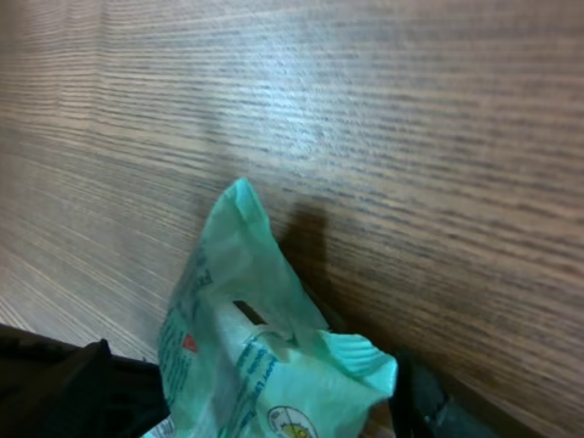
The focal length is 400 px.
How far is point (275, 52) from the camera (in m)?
0.14
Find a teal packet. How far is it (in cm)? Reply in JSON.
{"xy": [268, 376], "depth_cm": 9.3}
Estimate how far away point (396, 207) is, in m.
0.11
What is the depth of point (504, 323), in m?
0.10
